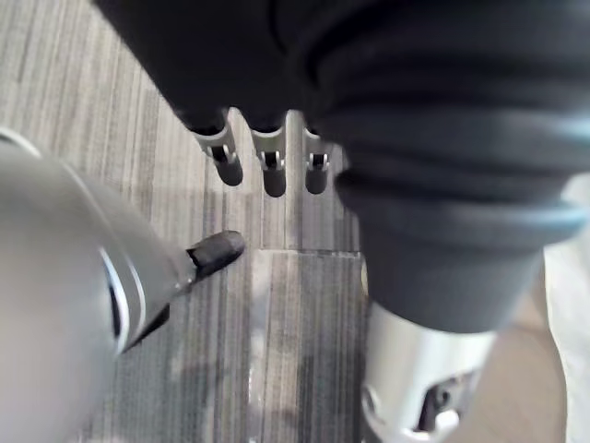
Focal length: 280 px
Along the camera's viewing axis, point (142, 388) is 49.6 centimeters out.
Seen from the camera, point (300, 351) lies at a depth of 55.7 centimeters.
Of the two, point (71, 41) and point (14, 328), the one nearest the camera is point (14, 328).
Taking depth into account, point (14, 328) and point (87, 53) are 67.9 centimeters apart.
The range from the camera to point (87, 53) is 54.4 centimeters.
